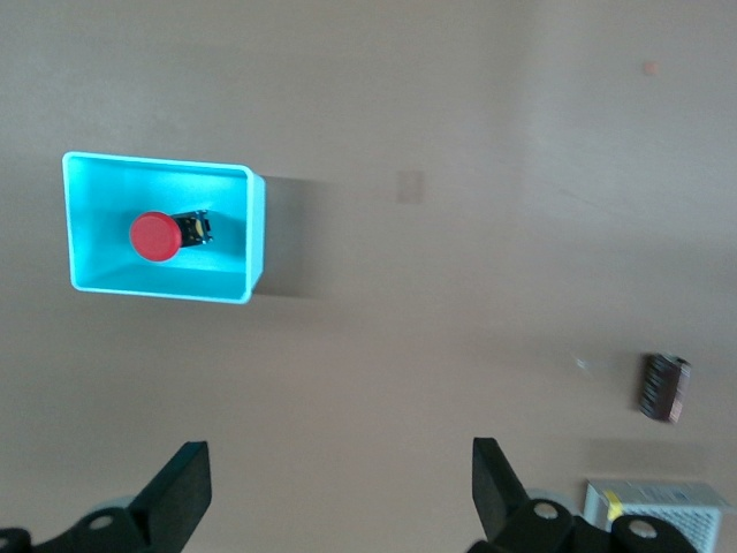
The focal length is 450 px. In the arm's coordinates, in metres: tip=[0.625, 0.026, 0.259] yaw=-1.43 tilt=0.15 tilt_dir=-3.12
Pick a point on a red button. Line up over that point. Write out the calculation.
Red button: at (154, 235)
Spot straight below the gripper: (365, 281)
Gap right in the image ≈ -0.156 m
Gap up in the image ≈ 0.058 m
Image right, in the arm's axes = (cos(yaw), sin(yaw)) = (cos(-1.43), sin(-1.43)) = (0.140, -0.990)
Image up, in the arm's axes = (-sin(yaw), cos(yaw)) = (0.990, 0.140)
Move = gap right * image right + gap up * image up = -0.156 * (0.140, -0.990) + 0.058 * (0.990, 0.140) = (0.036, 0.163) m
New position = tip + move = (0.625, 0.026) + (0.036, 0.163) = (0.661, 0.189) m
Length of the move = sqrt(0.036^2 + 0.163^2) = 0.167 m
Lined up before the move (within 0.02 m)? 0.167 >= 0.02, so no
